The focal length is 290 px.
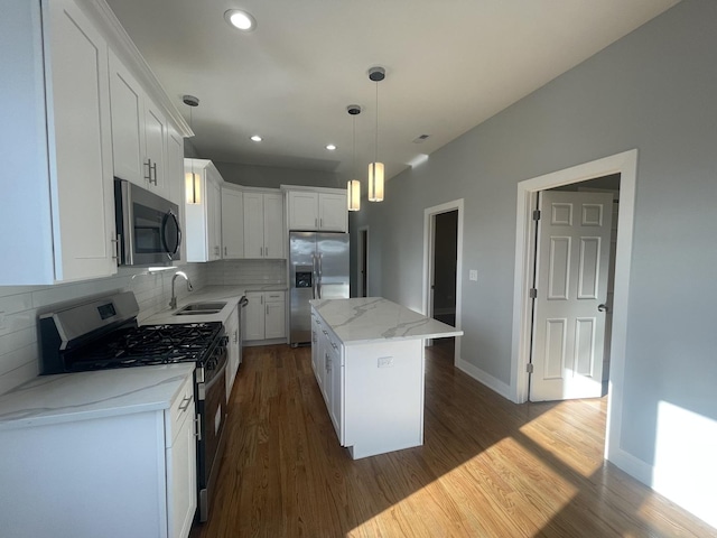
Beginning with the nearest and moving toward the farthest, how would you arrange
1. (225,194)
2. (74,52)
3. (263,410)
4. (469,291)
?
(74,52) < (263,410) < (469,291) < (225,194)

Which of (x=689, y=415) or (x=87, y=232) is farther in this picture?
(x=689, y=415)

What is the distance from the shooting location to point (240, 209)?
4.30m

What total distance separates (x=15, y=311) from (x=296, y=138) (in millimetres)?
3116

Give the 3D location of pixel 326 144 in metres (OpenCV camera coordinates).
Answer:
(-0.43, -1.67, 3.83)

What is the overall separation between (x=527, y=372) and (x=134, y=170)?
134 inches

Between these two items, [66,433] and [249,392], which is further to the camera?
[249,392]

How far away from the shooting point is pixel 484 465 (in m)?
1.96

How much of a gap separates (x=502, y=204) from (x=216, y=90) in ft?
9.54

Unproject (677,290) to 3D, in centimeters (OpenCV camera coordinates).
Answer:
(182, 12, 164)

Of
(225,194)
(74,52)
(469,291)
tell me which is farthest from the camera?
(225,194)

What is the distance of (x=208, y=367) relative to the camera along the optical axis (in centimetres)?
156

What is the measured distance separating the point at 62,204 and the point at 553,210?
130 inches

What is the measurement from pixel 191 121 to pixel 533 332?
4.22 metres

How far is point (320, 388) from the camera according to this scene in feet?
9.29

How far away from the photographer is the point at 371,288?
6.98 m

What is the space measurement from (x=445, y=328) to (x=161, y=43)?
2802 millimetres

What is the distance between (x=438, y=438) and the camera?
2.25m

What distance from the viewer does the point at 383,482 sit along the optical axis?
181 centimetres

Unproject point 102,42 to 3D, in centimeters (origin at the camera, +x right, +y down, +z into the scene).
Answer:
(-108, -96, 121)

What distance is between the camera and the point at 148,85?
5.30 feet

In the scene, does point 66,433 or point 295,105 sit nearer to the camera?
point 66,433

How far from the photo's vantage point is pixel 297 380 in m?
3.21
